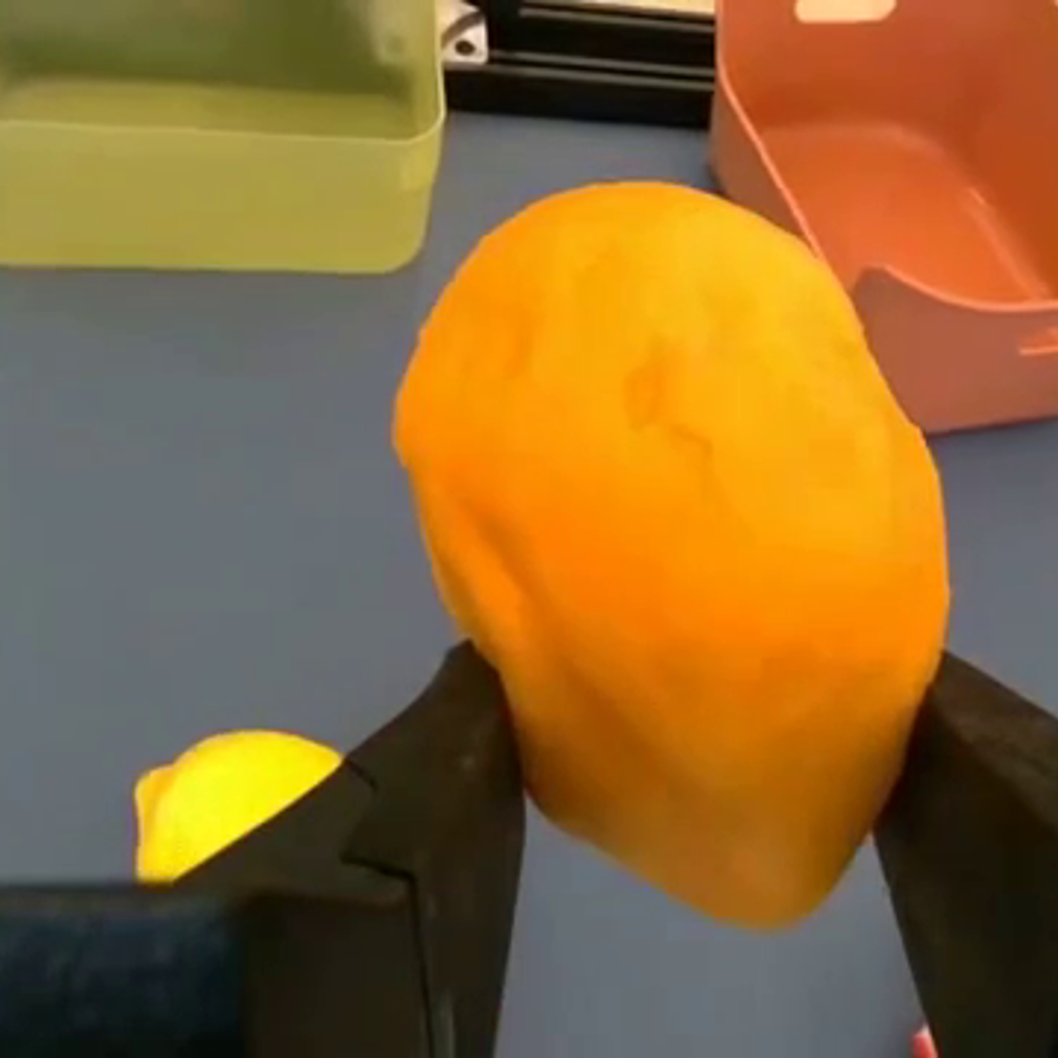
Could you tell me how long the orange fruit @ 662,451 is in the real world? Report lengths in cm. about 7 cm
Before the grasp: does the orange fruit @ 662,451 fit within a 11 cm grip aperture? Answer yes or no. yes
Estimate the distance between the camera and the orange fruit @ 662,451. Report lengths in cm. about 8 cm
